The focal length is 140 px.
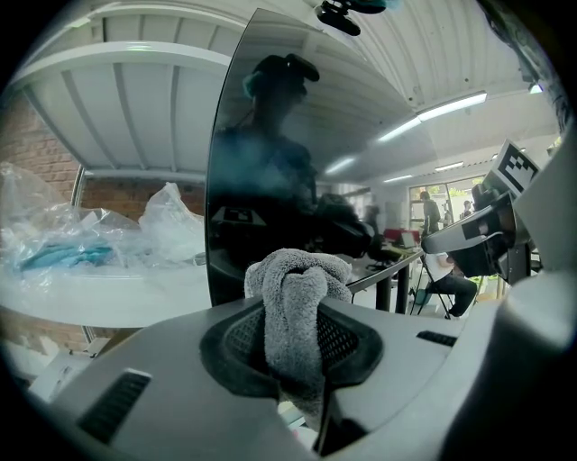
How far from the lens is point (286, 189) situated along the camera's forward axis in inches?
4.66

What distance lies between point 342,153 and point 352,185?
0.131ft

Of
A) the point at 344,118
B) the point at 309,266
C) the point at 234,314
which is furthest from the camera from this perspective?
the point at 344,118

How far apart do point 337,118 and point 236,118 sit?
12.2cm

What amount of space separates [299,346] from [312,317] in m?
0.022

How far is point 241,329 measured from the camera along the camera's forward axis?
65 mm

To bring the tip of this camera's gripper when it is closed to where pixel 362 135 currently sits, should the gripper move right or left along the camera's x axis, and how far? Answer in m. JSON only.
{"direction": "right", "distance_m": 0.096}

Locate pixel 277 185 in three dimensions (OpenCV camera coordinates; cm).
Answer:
(-1.0, -3.7, 11.6)

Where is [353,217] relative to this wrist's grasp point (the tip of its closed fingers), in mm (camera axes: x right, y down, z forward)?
(69, -66, 44)

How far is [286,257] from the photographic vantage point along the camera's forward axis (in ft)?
0.312

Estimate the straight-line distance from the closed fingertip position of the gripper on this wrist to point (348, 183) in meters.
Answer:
0.130

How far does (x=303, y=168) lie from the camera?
0.123 metres

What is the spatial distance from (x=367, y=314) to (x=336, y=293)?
0.104 feet

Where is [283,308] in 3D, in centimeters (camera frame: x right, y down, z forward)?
(-0.3, 5.0, 7.8)

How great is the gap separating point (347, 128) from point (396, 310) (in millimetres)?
752

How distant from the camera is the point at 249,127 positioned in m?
0.091

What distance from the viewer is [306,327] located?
2.81 inches

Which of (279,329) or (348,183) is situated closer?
(279,329)

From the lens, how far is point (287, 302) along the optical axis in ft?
0.252

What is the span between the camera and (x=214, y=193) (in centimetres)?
9.9

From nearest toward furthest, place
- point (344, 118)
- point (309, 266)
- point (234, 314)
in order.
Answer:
point (234, 314) → point (309, 266) → point (344, 118)

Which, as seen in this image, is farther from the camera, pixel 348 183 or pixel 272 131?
pixel 348 183

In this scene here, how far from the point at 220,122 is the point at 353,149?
15.1 centimetres

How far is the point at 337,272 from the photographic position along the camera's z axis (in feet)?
0.329

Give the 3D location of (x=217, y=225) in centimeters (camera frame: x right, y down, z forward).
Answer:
(-5.5, -0.2, 9.9)

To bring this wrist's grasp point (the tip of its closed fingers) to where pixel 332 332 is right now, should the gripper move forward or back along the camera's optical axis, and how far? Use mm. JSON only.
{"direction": "back", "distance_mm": 44}

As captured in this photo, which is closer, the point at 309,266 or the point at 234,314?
the point at 234,314
